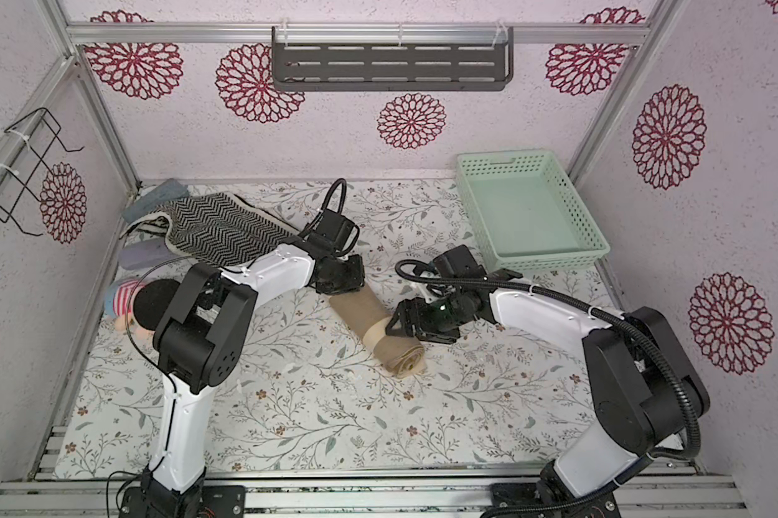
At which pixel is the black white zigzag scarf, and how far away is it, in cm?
(210, 229), 106.2 cm
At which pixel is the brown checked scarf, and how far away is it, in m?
(403, 357), 0.847 m
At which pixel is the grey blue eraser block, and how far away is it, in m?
(171, 190), 1.186 m
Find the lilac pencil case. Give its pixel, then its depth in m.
(146, 253), 1.069 m
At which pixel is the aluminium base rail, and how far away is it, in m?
(571, 512), 0.658 m
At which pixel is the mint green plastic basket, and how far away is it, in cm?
(526, 213), 117.6 cm
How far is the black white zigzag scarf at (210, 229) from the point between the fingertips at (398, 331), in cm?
48.0
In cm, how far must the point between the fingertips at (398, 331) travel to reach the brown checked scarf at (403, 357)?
6.9
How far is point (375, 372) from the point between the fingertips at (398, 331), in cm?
9.3
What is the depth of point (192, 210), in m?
1.129
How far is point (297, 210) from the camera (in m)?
1.179
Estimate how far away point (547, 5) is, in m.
0.920
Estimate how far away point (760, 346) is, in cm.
73.9
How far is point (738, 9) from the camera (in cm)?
77.2
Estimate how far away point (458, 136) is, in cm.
118.4
